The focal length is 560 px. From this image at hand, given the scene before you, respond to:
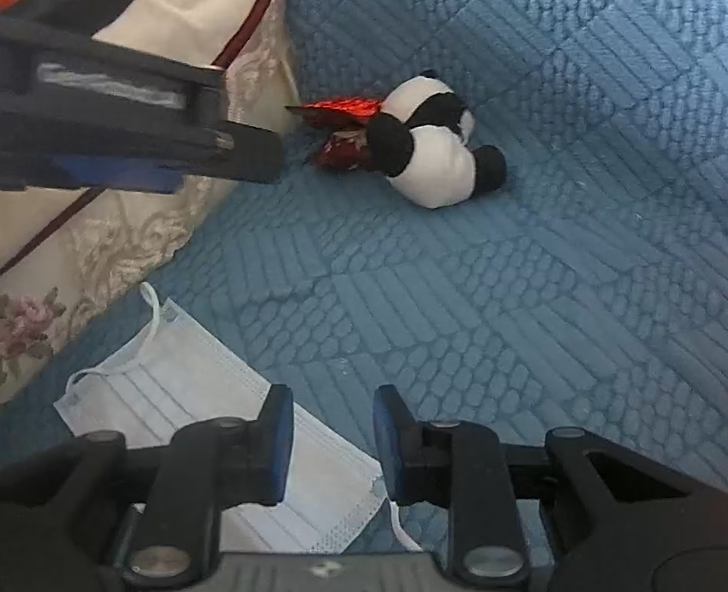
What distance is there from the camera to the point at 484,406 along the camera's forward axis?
264 mm

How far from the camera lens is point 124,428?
0.274m

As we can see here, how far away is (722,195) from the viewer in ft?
1.030

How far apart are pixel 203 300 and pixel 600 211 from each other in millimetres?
256

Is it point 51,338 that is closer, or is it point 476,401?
point 476,401

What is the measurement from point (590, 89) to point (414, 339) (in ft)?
0.659

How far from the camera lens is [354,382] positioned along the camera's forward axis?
0.283 m

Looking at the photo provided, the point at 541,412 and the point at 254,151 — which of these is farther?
the point at 541,412

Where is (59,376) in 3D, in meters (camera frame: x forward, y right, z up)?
(0.304, -0.181, -0.051)

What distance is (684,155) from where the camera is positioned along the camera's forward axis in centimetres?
32.0

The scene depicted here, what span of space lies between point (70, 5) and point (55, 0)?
1.5cm

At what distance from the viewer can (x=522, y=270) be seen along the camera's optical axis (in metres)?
0.320

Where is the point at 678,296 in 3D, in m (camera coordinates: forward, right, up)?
(0.287, 0.178, -0.003)

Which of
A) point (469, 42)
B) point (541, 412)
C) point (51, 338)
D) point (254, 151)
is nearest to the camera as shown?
point (254, 151)

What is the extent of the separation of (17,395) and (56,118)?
0.271 m

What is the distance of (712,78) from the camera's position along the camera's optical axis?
278mm

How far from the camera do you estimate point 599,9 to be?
0.295 meters
